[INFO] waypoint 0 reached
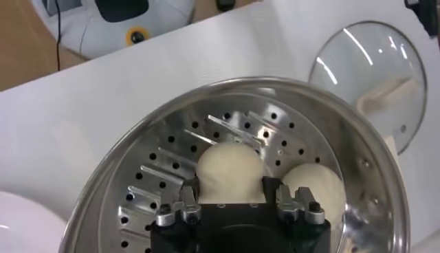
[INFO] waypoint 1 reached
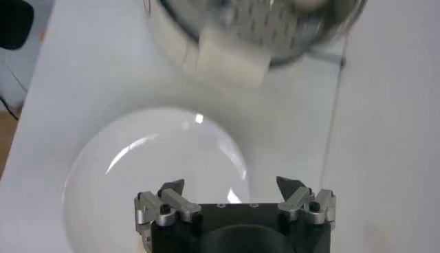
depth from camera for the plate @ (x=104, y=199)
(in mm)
368
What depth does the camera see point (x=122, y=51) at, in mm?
388
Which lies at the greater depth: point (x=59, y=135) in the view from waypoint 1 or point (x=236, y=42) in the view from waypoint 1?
point (x=59, y=135) in the view from waypoint 1
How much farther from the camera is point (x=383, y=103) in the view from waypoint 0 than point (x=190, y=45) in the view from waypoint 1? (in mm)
126
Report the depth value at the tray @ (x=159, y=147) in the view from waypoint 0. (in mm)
226
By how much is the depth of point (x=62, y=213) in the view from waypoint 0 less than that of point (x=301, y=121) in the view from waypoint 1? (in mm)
171
